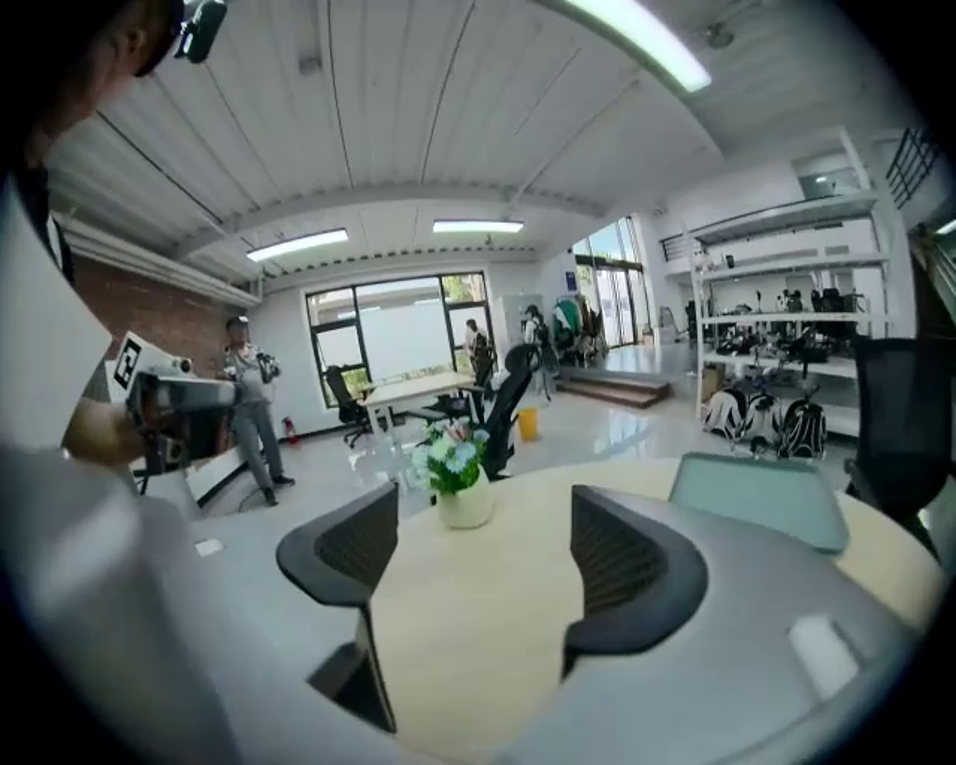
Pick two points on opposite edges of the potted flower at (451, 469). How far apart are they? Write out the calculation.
Physical size ≈ 20.1 cm
Edge pixels: (448, 422), (455, 527)
Size in the image = √((455 − 448)² + (527 − 422)²) = 105 px
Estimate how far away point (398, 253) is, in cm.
358.7
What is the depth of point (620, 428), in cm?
212.6
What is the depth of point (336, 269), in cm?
332.4
